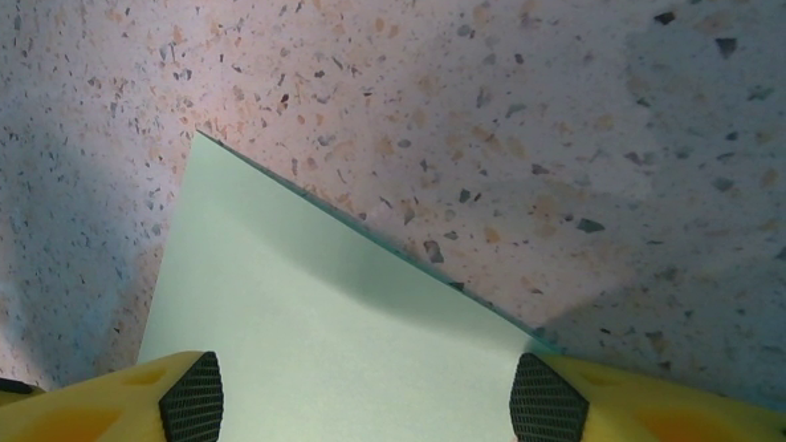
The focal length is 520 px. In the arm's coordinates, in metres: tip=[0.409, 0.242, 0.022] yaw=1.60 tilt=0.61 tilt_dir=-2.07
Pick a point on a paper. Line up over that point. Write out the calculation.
Paper: pixel (366, 372)
Going straight down, the gripper lands at: (407, 345)
Error right in the picture ≈ -0.009 m
Error up in the picture ≈ -0.009 m
Picture right, in the arm's axes = (cos(yaw), sin(yaw)) = (cos(1.60), sin(1.60)) = (-0.029, 1.000)
Picture up, in the arm's axes = (-sin(yaw), cos(yaw)) = (-1.000, -0.029)
Move = error right × picture right + error up × picture up = -0.009 × (-0.029, 1.000) + (-0.009) × (-1.000, -0.029) = (0.009, -0.009) m
New position = tip + move = (0.409, 0.242) + (0.009, -0.009) = (0.418, 0.233) m
Distance to move = √(0.009² + (-0.009)²) = 0.013 m
Lined up before moving (within 0.02 m)? 0.013 < 0.02, so yes
